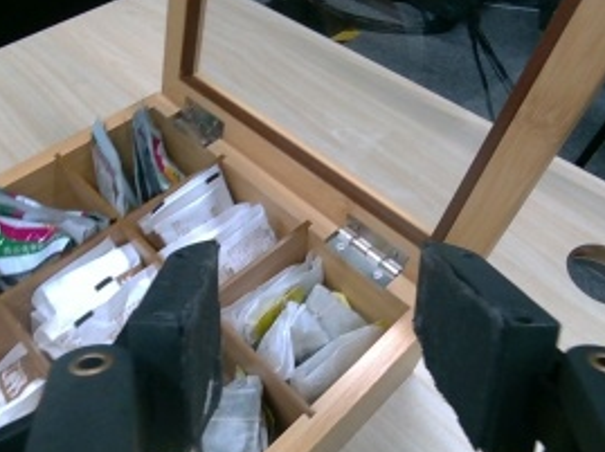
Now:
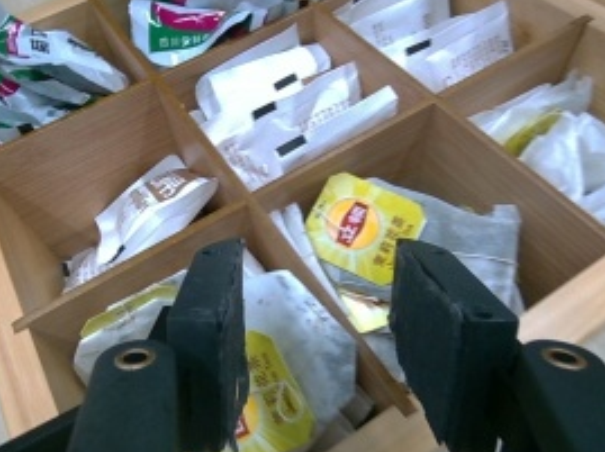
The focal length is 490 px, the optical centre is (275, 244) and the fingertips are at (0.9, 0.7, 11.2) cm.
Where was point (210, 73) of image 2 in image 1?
[43, 284]
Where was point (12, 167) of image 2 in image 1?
out of view
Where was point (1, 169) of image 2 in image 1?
out of view
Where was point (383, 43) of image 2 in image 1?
[182, 233]
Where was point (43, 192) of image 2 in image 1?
out of view
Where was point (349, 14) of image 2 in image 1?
[151, 220]
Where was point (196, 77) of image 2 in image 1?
[32, 290]
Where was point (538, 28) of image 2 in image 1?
[285, 221]
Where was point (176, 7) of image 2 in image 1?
[15, 222]
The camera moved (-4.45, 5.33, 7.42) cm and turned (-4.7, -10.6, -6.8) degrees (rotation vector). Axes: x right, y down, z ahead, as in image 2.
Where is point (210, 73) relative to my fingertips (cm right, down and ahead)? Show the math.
In image 1: (43, 284)
Lens distortion: small
With the camera's turn undone = (43, 284) rotated by (4.7, 10.6, 6.8) degrees = (146, 222)
Disparity in y = 222 - 73 = 149 px
Pixels from centre = 222 - 244 = -22 px
Depth = (focal length × move down - pixels from centre × move ahead) / disparity = (490 × 5.33 - (-22) × 7.42) / 149 = (2611.7 - (-163.24)) / 149 = 2774.94 / 149 = 18.6 cm
Right of the camera = (x - centre x) × depth / focal length = (210 - 275) × 18.6 / 490 = -2.5 cm
Down from the camera = (y - centre y) × depth / focal length = (73 - 244) × 18.6 / 490 = -6.5 cm
Offset = (right, down, depth) - fingertips = (-2.5, -6.5, 18.6) - (0.9, 0.7, 11.2) = (-3.4, -7.2, 7.4) cm
Between the fingers? no
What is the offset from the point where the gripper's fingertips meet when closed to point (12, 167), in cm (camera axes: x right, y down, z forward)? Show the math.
In image 1: out of view, so can't triangulate
Estimated depth ≈ 17.0 cm
Right of the camera = (x - centre x) × depth / focal length = (12 - 275) × 17.0 / 490 = -9.1 cm
Down from the camera = (y - centre y) × depth / focal length = (167 - 244) × 17.0 / 490 = -2.7 cm
Offset = (right, down, depth) - fingertips = (-9.1, -2.7, 17.0) - (0.9, 0.7, 11.2) = (-10.0, -3.4, 5.8) cm
Between the fingers? no
